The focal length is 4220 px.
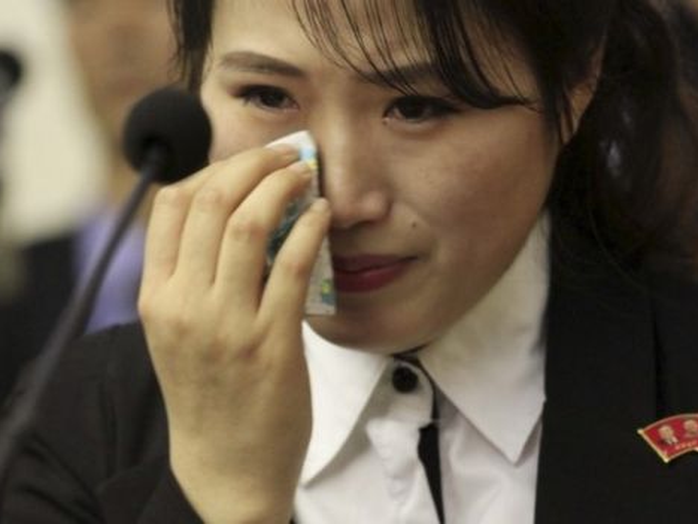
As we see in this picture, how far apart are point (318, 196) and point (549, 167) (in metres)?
0.36

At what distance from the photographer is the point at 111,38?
7.36m

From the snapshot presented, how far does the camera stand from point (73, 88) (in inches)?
315

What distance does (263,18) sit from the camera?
12.3 ft

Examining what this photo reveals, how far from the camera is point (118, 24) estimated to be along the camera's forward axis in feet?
24.2

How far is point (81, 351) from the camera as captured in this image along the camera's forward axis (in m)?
4.42

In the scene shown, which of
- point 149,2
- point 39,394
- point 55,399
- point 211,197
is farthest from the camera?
point 149,2

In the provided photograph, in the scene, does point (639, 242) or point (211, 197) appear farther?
point (639, 242)

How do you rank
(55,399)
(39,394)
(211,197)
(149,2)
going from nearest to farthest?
(39,394), (211,197), (55,399), (149,2)

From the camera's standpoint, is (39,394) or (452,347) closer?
(39,394)

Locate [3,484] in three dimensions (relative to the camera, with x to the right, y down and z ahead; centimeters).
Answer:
(-24, 16, 295)

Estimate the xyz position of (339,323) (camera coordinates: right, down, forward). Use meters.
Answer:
(-0.01, 0.06, 3.82)

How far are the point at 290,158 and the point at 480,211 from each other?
22cm

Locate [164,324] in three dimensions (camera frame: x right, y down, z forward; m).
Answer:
(-0.16, 0.05, 3.66)

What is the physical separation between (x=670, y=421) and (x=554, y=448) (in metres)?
0.12

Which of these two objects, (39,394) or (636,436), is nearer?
(39,394)

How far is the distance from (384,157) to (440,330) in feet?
0.90

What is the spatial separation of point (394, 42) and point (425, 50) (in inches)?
1.2

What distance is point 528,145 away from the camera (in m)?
3.85

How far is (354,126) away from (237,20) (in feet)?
0.63

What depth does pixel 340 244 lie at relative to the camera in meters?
3.74

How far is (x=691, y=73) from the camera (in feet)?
15.4

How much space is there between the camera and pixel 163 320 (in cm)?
365
